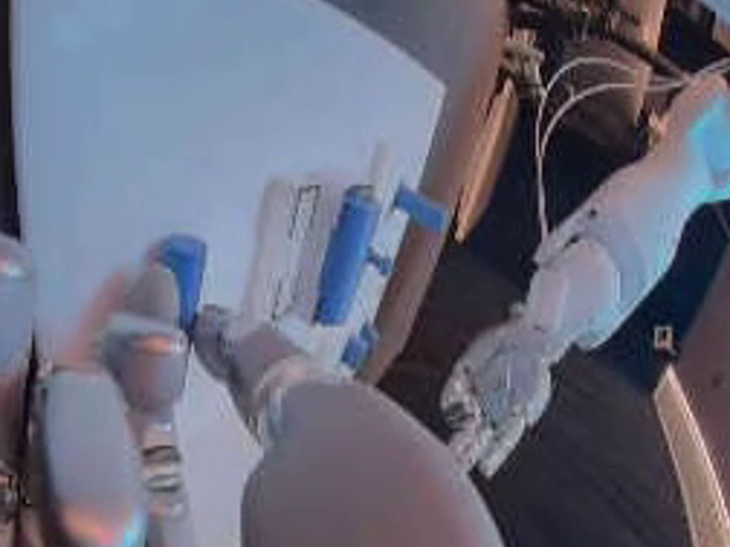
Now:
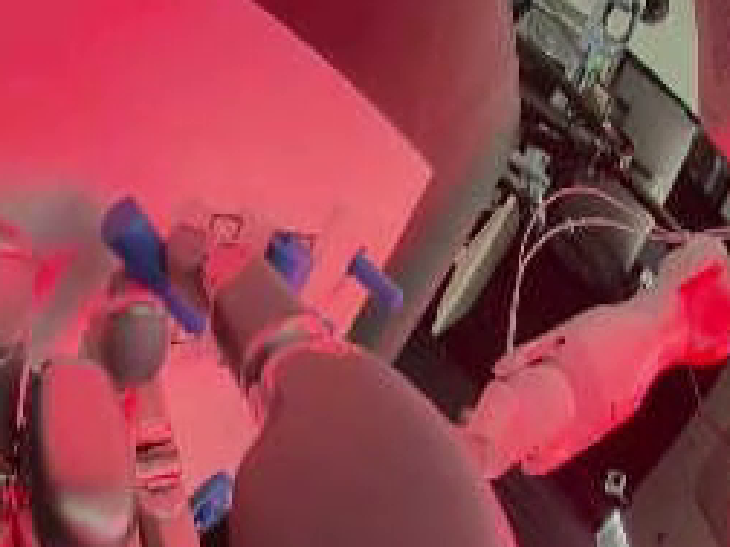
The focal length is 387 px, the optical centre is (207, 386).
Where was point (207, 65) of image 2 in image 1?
[269, 54]
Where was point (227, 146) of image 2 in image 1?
[292, 122]
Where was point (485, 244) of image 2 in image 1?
[492, 137]
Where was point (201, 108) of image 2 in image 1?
[269, 95]
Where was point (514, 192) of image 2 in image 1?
[510, 76]
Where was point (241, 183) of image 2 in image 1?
[305, 153]
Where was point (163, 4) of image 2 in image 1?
[231, 8]
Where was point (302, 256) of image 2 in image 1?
[369, 204]
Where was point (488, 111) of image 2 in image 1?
[481, 11]
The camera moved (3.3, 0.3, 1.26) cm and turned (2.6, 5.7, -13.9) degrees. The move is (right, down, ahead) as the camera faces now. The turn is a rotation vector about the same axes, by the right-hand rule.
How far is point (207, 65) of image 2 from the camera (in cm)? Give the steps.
Match in image 1: (269, 54)
Lens distortion: too large to triangulate
Depth by eye ~ 11.7 cm
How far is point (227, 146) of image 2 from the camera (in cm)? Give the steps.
Match in image 1: (292, 122)
Lens distortion: too large to triangulate
Depth by eye ~ 14.4 cm
